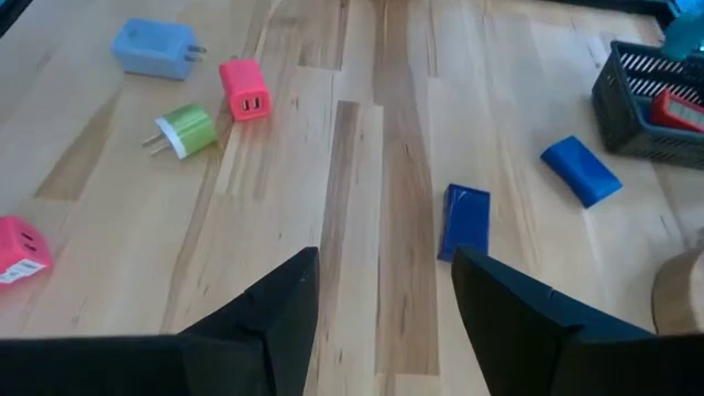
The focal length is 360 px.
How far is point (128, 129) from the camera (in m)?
0.30
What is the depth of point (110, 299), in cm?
23.2
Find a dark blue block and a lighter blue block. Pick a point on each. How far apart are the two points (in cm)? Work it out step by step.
Dark blue block: pixel (464, 221), depth ≈ 27.0 cm
Lighter blue block: pixel (582, 172), depth ≈ 30.8 cm
Gap across the image ≈ 12.1 cm
Depth gap = 30.8 - 27.0 = 3.8 cm
Straight-line distance = √(gap across the image² + depth gap²) = √(12.1² + 3.8²) = 12.7 cm
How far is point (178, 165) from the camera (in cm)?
28.5
